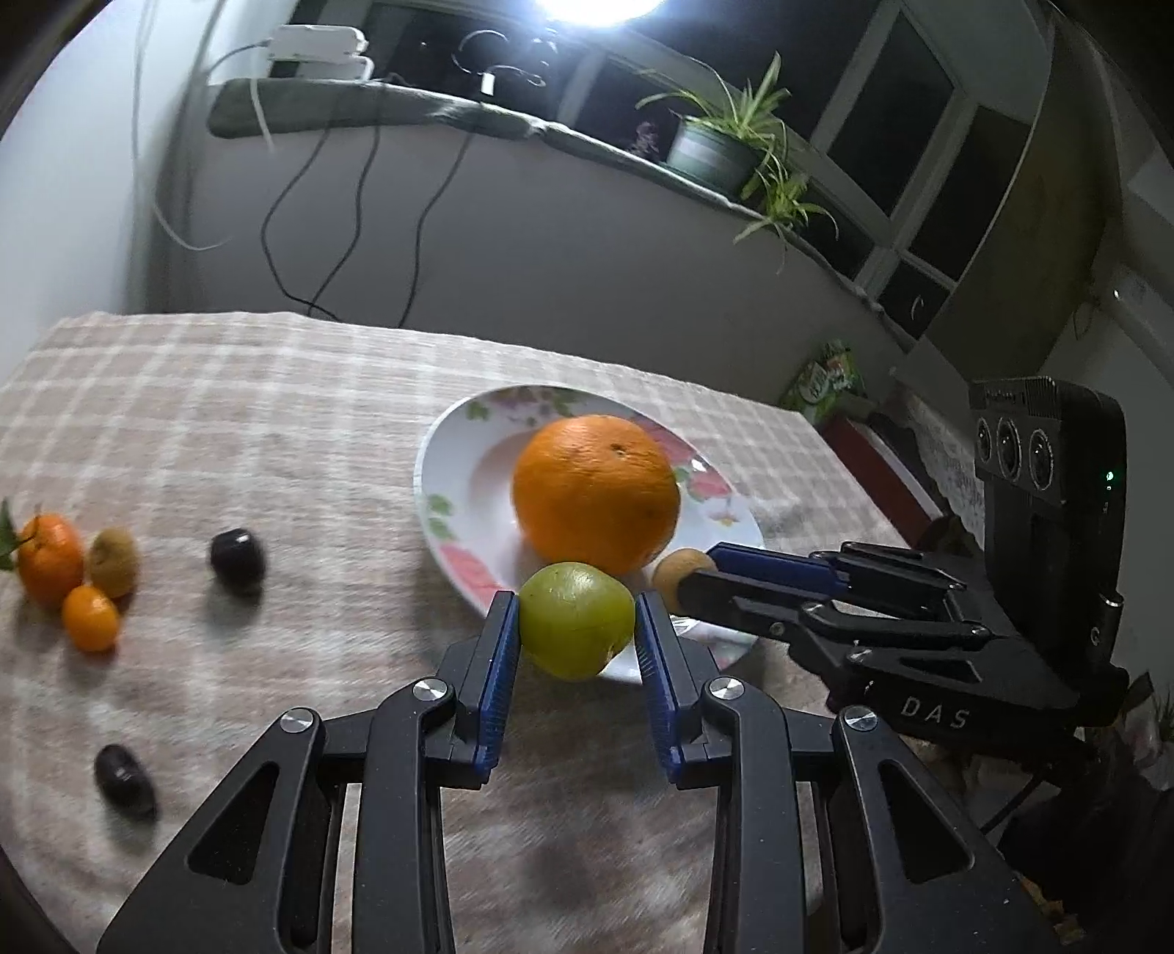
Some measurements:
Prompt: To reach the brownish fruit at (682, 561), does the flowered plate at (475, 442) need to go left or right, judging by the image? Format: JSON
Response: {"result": "right"}

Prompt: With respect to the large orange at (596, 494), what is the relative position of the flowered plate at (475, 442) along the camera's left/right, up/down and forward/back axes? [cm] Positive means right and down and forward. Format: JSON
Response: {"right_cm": -5.7, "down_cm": -2.5, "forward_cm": 4.7}

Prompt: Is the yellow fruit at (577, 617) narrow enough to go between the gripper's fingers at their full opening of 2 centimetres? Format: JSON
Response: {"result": false}

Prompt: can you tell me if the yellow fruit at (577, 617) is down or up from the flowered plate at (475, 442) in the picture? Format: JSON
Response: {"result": "down"}

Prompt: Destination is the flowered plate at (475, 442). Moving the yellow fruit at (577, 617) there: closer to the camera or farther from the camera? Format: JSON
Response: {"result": "farther"}

